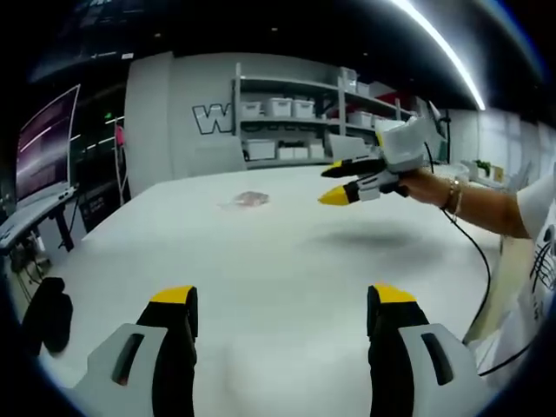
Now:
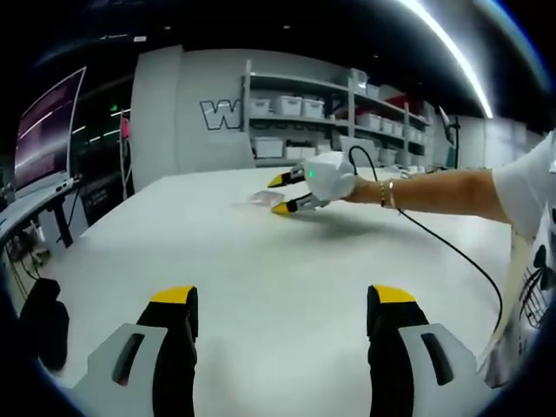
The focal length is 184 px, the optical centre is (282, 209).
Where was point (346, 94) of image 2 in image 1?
[336, 93]
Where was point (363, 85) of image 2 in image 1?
[353, 83]
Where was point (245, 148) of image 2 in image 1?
[237, 151]
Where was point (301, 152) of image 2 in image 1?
[293, 152]
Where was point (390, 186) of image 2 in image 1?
moved
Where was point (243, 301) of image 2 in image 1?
[224, 284]
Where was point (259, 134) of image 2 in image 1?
[251, 136]
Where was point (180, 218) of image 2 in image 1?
[174, 219]
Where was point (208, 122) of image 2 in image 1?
[201, 126]
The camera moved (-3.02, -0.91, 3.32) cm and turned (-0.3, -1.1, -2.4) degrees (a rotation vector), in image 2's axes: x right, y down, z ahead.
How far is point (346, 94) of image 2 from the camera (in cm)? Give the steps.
Match in image 1: (336, 93)
Lens distortion: too large to triangulate
Depth by eye ≈ 280.5 cm
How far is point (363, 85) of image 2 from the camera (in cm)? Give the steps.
Match in image 1: (353, 83)
Lens distortion: too large to triangulate
Depth by eye ≈ 266.9 cm
